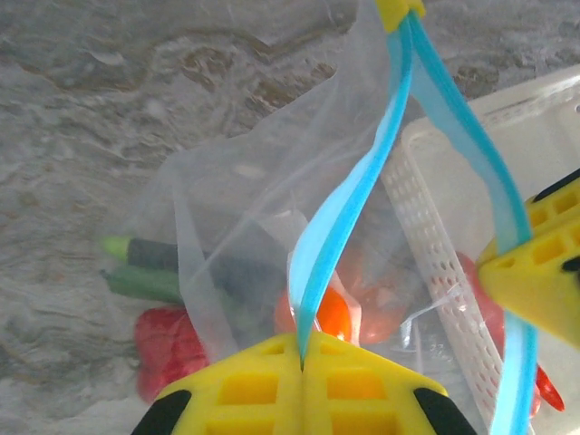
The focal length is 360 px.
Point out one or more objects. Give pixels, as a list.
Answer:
- zipper (349, 208)

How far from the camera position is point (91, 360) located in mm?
303

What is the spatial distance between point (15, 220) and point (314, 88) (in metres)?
0.31

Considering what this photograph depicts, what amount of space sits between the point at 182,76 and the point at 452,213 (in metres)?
0.31

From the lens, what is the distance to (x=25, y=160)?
1.059 ft

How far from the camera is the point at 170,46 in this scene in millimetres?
359

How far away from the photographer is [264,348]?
80 mm

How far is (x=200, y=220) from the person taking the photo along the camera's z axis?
314 millimetres

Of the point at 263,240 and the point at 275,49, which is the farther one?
the point at 275,49

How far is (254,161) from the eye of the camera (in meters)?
0.34

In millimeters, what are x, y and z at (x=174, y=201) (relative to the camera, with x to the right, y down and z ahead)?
(-112, -15, 333)

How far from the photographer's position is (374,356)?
75 mm

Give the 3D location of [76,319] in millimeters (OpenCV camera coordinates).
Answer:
(-190, 88, 306)

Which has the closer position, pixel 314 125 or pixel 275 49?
pixel 314 125

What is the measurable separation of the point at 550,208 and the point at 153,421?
0.477 feet

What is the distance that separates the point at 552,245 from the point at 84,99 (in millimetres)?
384

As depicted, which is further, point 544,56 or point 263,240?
point 544,56

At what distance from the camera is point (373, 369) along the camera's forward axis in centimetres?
7.0
